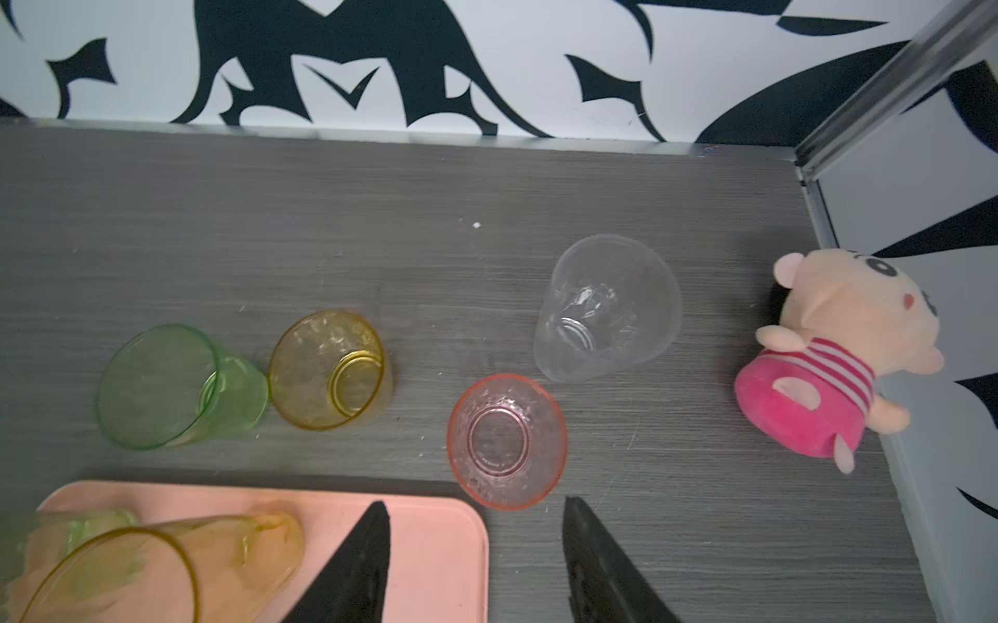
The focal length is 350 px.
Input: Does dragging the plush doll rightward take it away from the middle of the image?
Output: Yes
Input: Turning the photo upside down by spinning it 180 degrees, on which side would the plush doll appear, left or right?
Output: Left
